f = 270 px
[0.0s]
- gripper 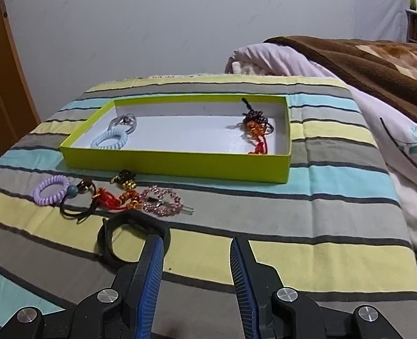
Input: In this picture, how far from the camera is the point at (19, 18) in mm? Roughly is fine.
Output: 1009mm.
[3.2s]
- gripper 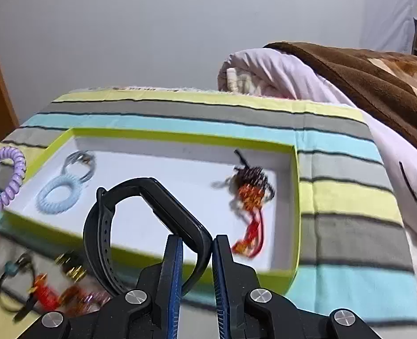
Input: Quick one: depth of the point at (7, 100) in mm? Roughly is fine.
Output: 848mm.
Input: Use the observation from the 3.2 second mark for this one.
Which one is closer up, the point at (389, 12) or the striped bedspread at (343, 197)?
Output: The striped bedspread at (343, 197).
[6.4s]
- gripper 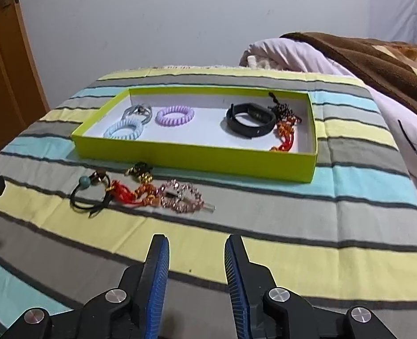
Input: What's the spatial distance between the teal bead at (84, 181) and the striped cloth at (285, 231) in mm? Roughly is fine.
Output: 210mm.
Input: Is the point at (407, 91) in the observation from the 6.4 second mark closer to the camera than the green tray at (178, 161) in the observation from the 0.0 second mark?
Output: No.
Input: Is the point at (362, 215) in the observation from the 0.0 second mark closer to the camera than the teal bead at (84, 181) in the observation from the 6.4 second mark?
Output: Yes.
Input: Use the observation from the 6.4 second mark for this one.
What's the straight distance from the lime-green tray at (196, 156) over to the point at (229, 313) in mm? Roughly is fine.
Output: 154mm.
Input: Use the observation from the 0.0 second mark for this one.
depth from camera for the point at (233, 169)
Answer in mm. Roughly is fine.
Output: 274mm.
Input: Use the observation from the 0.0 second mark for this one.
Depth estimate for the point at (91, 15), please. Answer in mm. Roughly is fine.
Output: 1138mm.
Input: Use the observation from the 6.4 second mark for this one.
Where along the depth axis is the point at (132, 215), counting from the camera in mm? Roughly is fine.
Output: 241mm.
